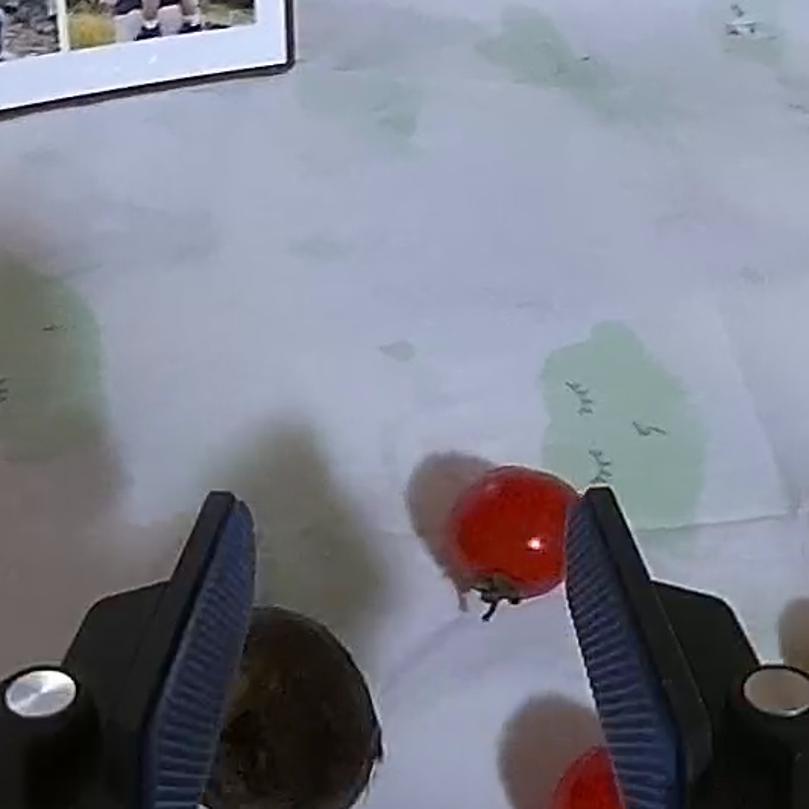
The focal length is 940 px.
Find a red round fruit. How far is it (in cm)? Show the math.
Pixel: (507, 518)
Edges: (495, 609), (519, 468)
Size in pixels = √((519 - 495)² + (609 - 468)²) = 143 px
Actual size ≈ 3.1 cm
Depth = focal length × actual size / size in pixels = 940 × 3.1 / 143 = 20.4 cm
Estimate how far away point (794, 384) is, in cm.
25.5
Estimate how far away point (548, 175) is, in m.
0.312
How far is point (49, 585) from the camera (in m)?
0.180
